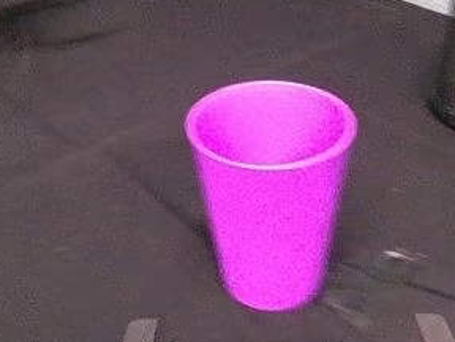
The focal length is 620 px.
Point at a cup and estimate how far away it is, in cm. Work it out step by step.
Location: (270, 143)
Endpoints: (233, 297), (281, 81)
Apparent span = sqrt((281 - 233)^2 + (297 - 81)^2) = 221 px
Physical span ≈ 9.5 cm
Depth = focal length * physical span / apparent span = 620 * 9.5 / 221 = 26.7 cm
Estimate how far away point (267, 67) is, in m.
0.464
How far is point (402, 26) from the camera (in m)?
0.524
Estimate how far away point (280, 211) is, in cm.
22.4
